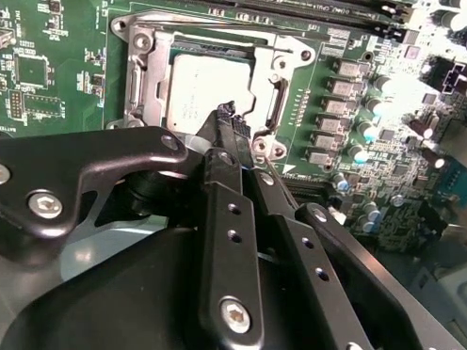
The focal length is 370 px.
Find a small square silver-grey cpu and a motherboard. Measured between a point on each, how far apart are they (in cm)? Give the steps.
Small square silver-grey cpu: pixel (202, 95), depth ~ 19.1 cm
Motherboard: pixel (38, 16), depth ~ 18.2 cm
Offset in the image plane ~ 9.0 cm
Depth offset = 19.1 - 18.2 = 0.9 cm
Straight-line distance = sqrt(offset in the image plane**2 + depth offset**2) = sqrt(9.0**2 + 0.9**2) = 9.0 cm
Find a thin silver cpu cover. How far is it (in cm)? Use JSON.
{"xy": [287, 61], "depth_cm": 18.5}
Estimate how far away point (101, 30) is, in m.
0.18
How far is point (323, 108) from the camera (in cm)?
19.9
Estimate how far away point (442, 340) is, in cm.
8.3
